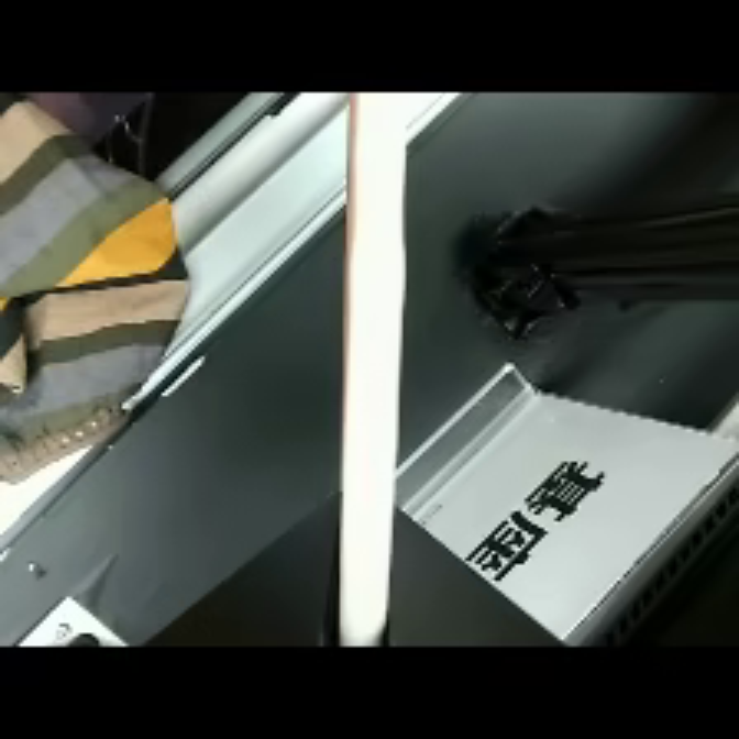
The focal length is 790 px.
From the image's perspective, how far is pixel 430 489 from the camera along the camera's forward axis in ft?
1.418

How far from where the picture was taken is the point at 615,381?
1.545ft

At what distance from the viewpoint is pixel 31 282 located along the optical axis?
1.265 feet

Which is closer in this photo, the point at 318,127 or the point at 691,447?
the point at 691,447

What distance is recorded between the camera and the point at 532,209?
1.493ft

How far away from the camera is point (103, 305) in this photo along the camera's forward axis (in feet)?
1.349

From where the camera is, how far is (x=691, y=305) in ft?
1.579

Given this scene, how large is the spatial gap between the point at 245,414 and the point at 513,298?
15.9 centimetres

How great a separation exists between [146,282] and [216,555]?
5.83 inches

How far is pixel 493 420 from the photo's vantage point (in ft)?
1.449

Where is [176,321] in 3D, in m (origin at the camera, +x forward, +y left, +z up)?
(0.413, 0.087, 0.032)

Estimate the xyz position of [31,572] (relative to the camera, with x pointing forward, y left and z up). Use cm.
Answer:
(39.3, 15.5, -9.4)

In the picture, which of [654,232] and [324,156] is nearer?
[654,232]

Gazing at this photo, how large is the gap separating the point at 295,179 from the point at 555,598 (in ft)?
0.888

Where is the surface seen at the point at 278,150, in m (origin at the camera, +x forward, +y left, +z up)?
(0.453, 0.037, 0.134)

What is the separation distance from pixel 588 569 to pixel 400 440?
0.491 feet

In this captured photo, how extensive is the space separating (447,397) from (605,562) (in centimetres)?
15.7

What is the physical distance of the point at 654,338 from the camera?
1.563 feet

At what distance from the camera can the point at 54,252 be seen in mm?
388

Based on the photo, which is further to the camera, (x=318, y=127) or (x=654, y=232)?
(x=318, y=127)

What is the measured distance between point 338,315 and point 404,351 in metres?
0.043
